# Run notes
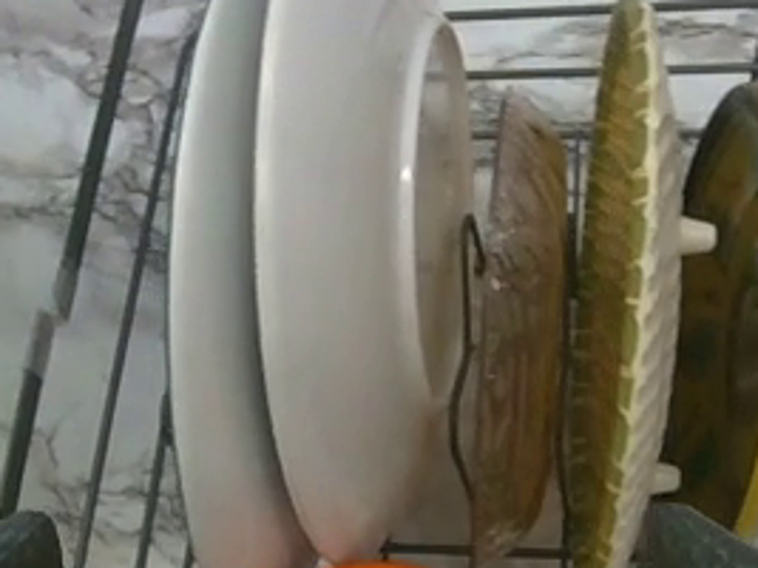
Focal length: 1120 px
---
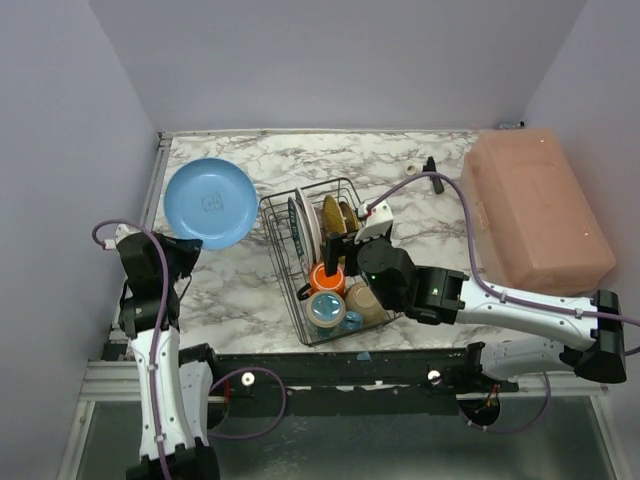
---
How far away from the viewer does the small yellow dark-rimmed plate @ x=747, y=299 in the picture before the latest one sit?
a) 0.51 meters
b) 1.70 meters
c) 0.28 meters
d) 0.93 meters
c
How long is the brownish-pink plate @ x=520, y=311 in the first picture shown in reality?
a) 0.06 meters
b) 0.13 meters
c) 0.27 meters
b
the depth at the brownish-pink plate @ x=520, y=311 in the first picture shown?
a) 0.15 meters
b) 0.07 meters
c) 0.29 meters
c
